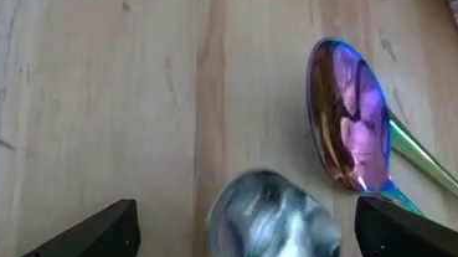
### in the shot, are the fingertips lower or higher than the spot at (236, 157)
In the shot, the fingertips appear lower than the spot at (236, 157).

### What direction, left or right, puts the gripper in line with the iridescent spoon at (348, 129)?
With the gripper as reference, the iridescent spoon at (348, 129) sits to the right.

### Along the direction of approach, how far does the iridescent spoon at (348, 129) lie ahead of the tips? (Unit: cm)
The remaining forward travel before the fingers are even with the iridescent spoon at (348, 129) is 0.7 cm.

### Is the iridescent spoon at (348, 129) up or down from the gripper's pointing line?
In gripper coordinates, pointing straight at the iridescent spoon at (348, 129) requires the gripper to move up.

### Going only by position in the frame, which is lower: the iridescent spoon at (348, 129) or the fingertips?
In the frame, the fingertips appear lower than the iridescent spoon at (348, 129).

